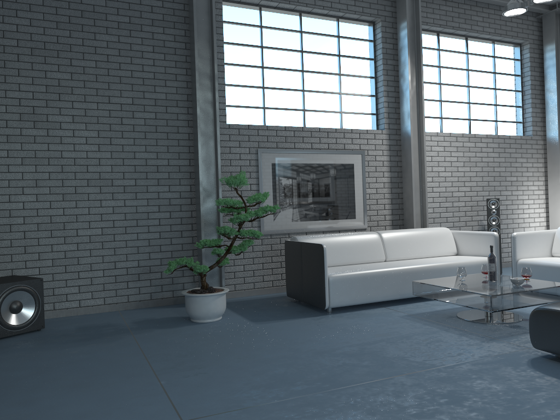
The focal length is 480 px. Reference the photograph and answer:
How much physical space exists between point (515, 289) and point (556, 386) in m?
1.36

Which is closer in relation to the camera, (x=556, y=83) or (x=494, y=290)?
(x=494, y=290)

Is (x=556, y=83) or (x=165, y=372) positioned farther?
(x=556, y=83)

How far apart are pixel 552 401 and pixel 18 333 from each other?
3.95 meters

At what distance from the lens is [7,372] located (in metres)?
3.16

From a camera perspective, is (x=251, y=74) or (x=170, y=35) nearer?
(x=170, y=35)

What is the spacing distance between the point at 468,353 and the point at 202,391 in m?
1.76

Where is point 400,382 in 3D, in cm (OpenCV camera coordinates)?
(68, 97, 273)

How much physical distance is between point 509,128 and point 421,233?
315cm

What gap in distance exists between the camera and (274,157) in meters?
5.78

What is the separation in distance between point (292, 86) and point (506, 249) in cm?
409

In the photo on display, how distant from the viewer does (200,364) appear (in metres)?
3.18

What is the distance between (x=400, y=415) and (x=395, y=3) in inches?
227

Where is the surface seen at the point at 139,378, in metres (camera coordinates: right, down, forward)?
(-0.86, 1.02, 2.95)

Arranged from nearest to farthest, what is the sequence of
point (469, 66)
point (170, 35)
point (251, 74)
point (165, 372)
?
1. point (165, 372)
2. point (170, 35)
3. point (251, 74)
4. point (469, 66)

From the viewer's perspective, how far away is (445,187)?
6872 millimetres

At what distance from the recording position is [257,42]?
5.95 m

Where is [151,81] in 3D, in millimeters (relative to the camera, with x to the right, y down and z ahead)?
(-1383, -1389, 5231)

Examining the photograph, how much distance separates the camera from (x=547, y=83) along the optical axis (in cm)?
753

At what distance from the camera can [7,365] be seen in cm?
330

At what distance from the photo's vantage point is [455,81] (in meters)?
7.23

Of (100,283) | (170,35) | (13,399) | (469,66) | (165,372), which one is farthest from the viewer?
(469,66)

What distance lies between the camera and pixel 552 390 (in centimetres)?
254
